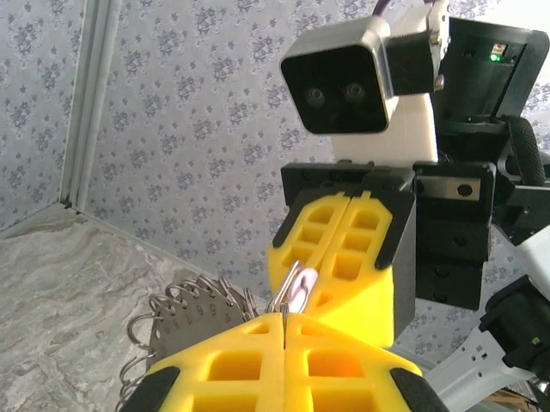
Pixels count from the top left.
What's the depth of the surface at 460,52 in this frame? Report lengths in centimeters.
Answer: 18.3
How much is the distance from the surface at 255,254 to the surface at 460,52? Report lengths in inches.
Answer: 26.7
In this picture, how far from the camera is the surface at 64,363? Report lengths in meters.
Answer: 0.503
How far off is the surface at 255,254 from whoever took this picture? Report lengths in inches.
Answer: 32.0
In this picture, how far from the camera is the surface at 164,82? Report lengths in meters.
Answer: 0.676
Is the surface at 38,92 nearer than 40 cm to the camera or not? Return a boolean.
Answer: False
